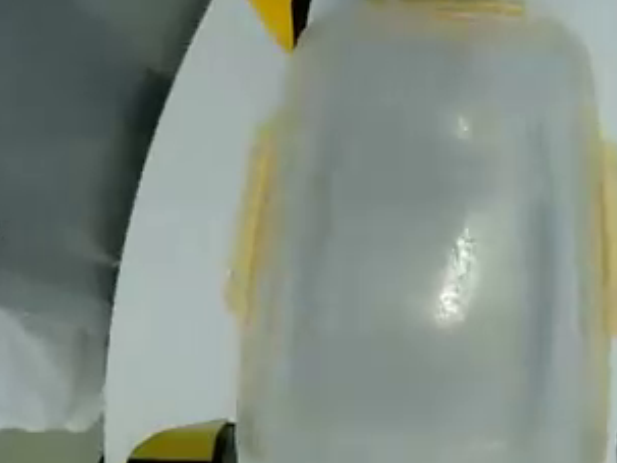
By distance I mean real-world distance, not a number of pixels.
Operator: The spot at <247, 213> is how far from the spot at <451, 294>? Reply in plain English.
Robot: Straight-line distance, the spot at <451, 294> to the spot at <247, 213>: 10.7 cm.
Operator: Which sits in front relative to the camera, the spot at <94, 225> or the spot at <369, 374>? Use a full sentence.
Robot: Between the spot at <94, 225> and the spot at <369, 374>, the lens is nearest to the spot at <369, 374>.
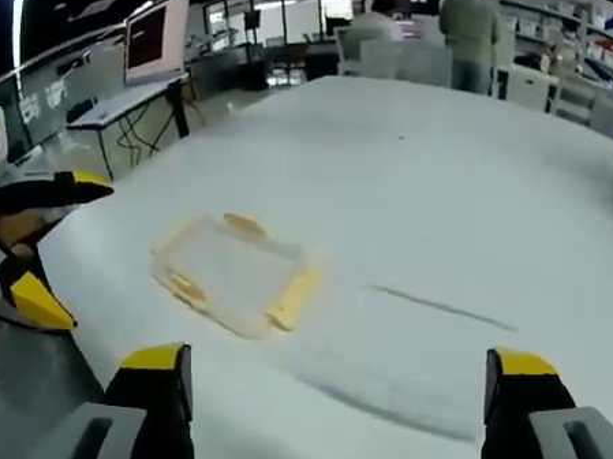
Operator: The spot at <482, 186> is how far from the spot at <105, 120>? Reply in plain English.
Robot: Straight-line distance, the spot at <105, 120> to the spot at <482, 186>: 70.9 cm.
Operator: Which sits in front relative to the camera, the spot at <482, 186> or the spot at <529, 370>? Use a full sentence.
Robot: Between the spot at <482, 186> and the spot at <529, 370>, the lens is nearest to the spot at <529, 370>.
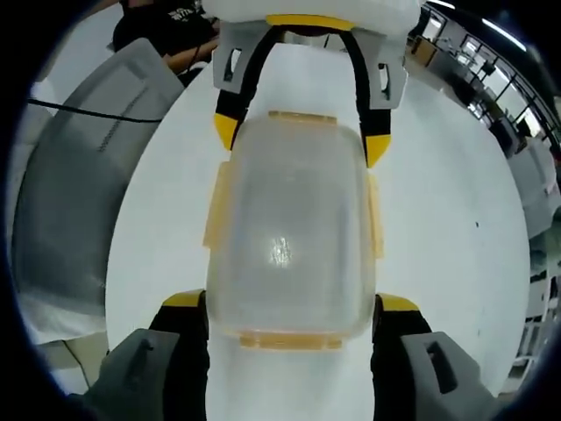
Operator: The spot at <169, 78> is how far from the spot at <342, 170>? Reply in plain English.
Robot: Straight-line distance, the spot at <342, 170> to the spot at <169, 78>: 38.0 cm.
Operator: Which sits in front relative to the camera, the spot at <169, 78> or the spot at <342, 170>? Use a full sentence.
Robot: Between the spot at <169, 78> and the spot at <342, 170>, the lens is nearest to the spot at <342, 170>.
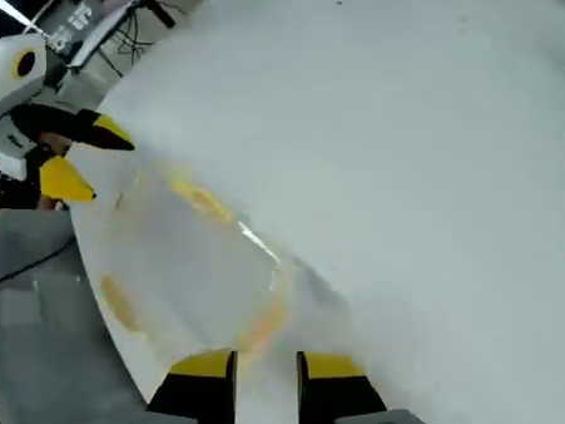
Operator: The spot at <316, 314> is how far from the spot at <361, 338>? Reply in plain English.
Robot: Straight-line distance, the spot at <361, 338> to the spot at <316, 314>: 4.0 cm.
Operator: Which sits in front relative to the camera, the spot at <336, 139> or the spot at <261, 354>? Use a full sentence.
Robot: Between the spot at <336, 139> and the spot at <261, 354>, the lens is nearest to the spot at <261, 354>.
